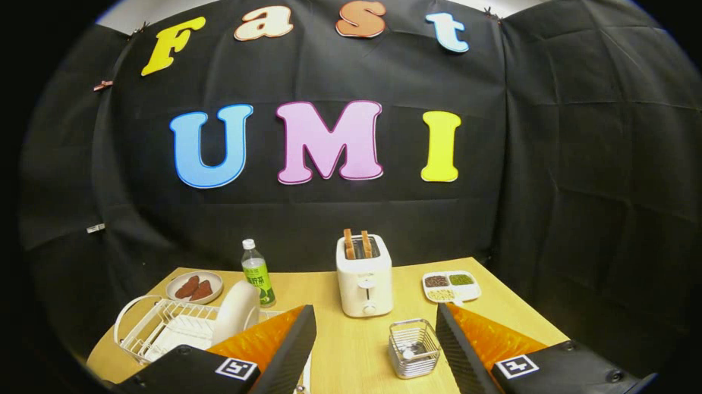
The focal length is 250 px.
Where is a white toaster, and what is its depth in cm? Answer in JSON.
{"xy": [365, 293], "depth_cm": 49.9}
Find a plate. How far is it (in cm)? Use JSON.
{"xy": [207, 276], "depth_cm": 62.8}
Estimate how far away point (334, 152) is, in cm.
75.3
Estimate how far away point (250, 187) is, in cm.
70.7
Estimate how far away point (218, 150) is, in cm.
65.0
